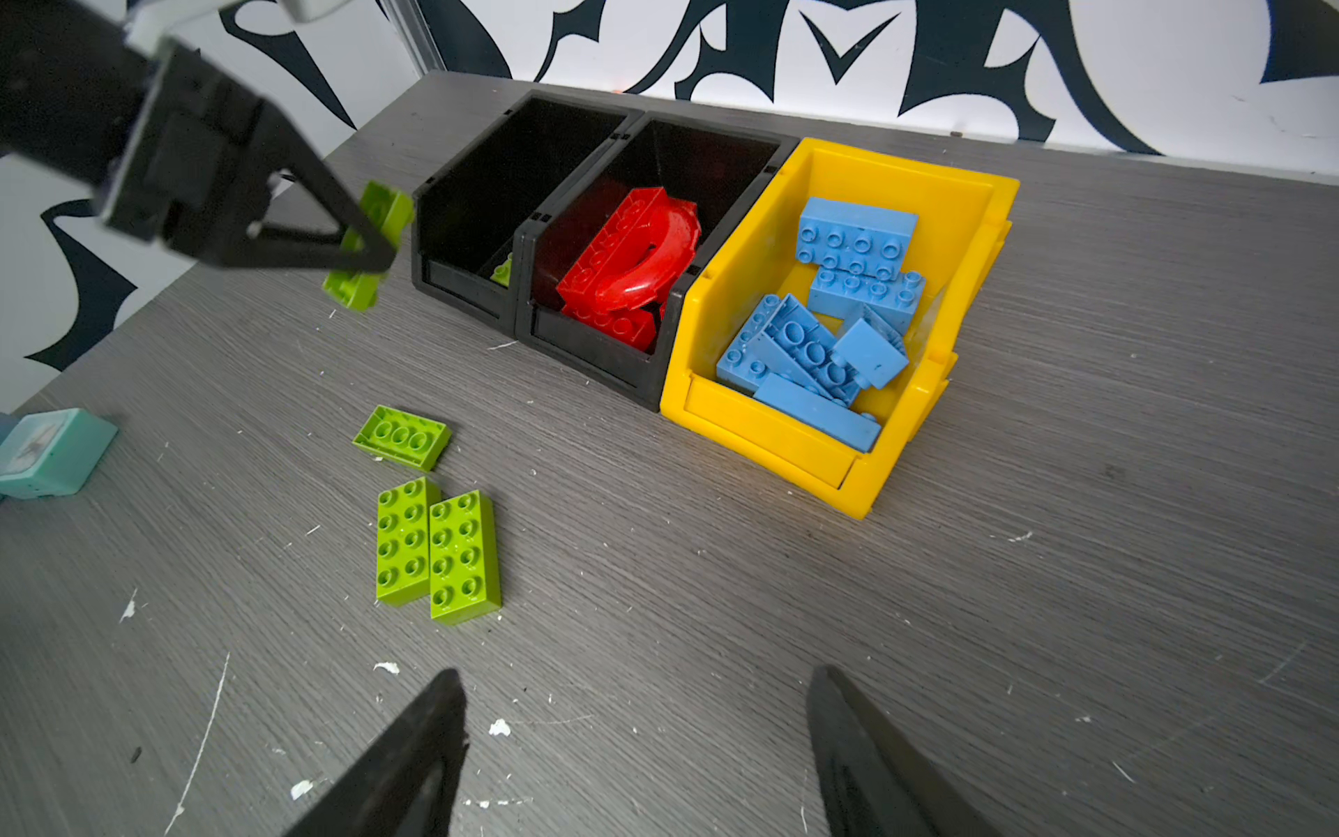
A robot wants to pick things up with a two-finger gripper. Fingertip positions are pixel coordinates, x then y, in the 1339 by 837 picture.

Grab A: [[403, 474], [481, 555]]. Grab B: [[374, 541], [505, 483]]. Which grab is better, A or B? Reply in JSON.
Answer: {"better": "B", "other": "finger_hits_object"}

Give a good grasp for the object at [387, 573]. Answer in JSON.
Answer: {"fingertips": [[373, 574], [511, 526]]}

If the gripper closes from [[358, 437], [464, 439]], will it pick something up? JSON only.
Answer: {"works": true}

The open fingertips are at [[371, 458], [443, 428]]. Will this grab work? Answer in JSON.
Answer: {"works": false, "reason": "too_narrow"}

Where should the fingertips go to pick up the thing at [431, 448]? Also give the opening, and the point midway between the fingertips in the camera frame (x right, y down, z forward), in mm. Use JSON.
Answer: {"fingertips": [[384, 478], [428, 410]], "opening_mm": 54, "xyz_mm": [-165, 14, 333]}

